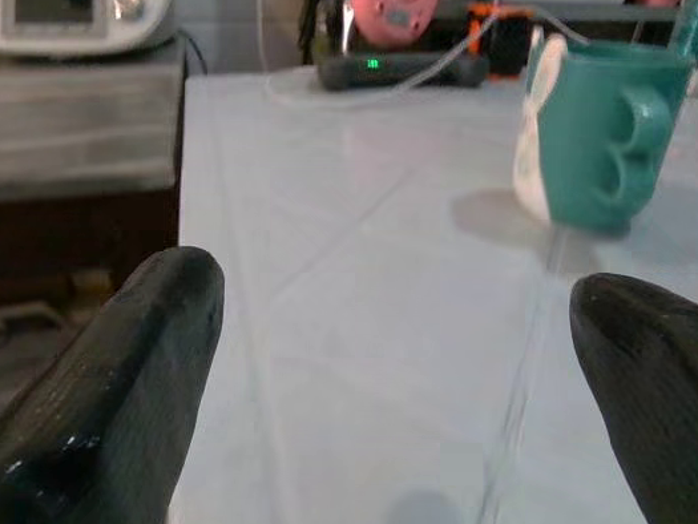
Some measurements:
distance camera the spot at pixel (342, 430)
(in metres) 0.178 m
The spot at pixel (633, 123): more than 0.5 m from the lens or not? no
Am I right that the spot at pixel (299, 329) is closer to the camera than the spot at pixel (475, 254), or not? yes
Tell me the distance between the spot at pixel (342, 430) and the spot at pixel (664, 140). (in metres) 0.198 m
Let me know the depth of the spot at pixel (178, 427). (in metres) 0.080 m
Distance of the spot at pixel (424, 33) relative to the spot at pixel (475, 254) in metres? 0.500 m
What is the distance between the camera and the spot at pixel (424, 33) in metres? 0.686 m
